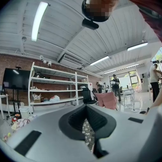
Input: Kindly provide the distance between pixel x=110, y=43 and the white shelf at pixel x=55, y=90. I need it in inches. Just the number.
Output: 125.2
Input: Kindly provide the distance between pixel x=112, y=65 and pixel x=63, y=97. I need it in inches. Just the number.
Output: 192.9
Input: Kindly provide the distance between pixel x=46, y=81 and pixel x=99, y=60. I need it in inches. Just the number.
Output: 120.9
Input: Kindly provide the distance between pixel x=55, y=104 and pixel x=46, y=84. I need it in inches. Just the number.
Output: 41.6
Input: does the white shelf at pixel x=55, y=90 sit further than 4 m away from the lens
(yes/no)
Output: No.
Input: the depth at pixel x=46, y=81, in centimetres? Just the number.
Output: 186.2
